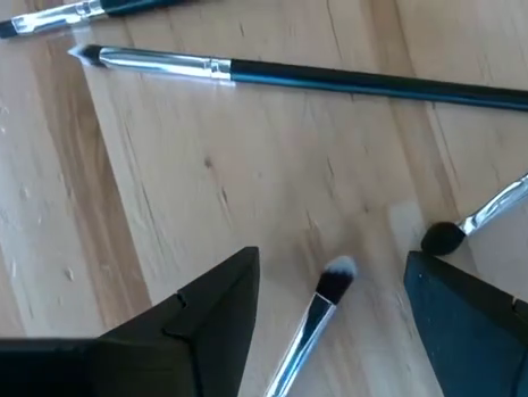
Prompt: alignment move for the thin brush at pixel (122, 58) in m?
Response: left by 0.065 meters and up by 0.060 meters

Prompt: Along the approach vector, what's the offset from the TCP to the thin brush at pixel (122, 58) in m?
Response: about 0.024 meters

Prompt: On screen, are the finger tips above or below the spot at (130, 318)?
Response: above

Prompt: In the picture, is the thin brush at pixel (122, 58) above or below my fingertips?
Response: above

